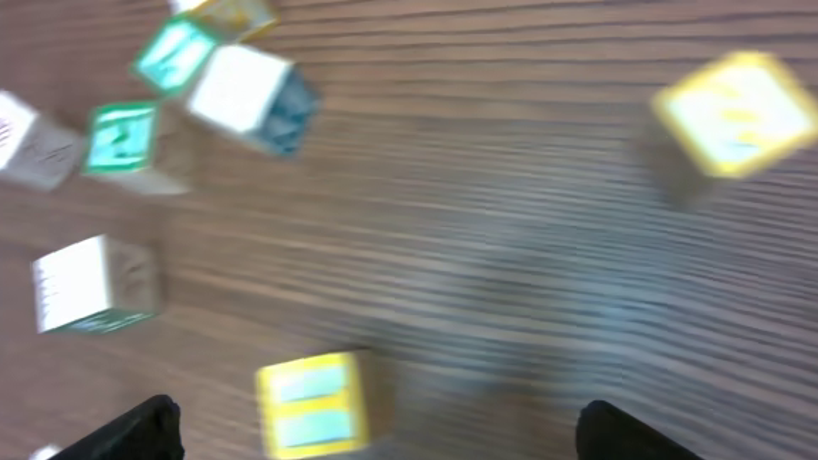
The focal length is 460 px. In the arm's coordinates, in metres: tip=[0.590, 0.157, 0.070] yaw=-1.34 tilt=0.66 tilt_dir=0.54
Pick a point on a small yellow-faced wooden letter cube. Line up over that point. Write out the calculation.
Small yellow-faced wooden letter cube: pixel (313, 406)
Where the gripper would land: (438, 389)
Gap right in the picture ≈ -0.036 m
Gap up in the picture ≈ -0.004 m
Picture right, in the arm's axes = (cos(yaw), sin(yaw)) = (cos(-1.34), sin(-1.34)) = (0.229, -0.973)
Picture up, in the arm's axes = (-sin(yaw), cos(yaw)) = (0.973, 0.229)
Move = gap right · picture right + gap up · picture up = -0.036 · (0.229, -0.973) + (-0.004) · (0.973, 0.229) = (-0.012, 0.034) m
Goal = tip + move = (0.590, 0.157) + (-0.012, 0.034) = (0.578, 0.191) m
Distance to move = √((-0.012)² + 0.034²) = 0.036 m
Already lined up (within 0.02 m)? 0.036 ≥ 0.02, so no
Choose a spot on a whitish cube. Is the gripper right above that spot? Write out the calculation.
Whitish cube: pixel (91, 281)
Where the gripper would land: (438, 389)
Gap right in the picture ≈ -0.132 m
Gap up in the picture ≈ 0.039 m
Picture right, in the arm's axes = (cos(yaw), sin(yaw)) = (cos(-1.34), sin(-1.34)) = (0.229, -0.973)
Picture up, in the arm's axes = (-sin(yaw), cos(yaw)) = (0.973, 0.229)
Move = gap right · picture right + gap up · picture up = -0.132 · (0.229, -0.973) + 0.039 · (0.973, 0.229) = (0.008, 0.137) m
Goal = tip + move = (0.590, 0.157) + (0.008, 0.137) = (0.598, 0.294) m
Distance to move = √(0.008² + 0.137²) = 0.137 m
Lined up (within 0.02 m)? 0.137 ≥ 0.02, so no
